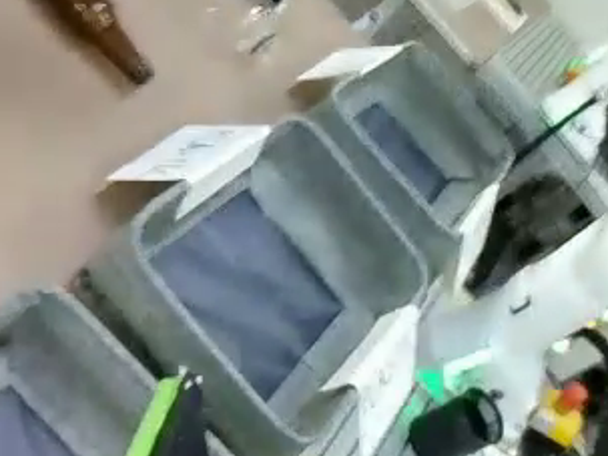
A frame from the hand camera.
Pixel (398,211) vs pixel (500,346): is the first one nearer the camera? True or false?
True
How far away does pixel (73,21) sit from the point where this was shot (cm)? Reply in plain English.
It's 71.3 centimetres away.
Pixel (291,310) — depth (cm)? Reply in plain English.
Roughly 69.8 centimetres.
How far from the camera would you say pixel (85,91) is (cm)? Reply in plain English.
It's about 69.8 centimetres away.
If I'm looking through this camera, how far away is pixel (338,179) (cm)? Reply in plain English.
73.3 centimetres, roughly.
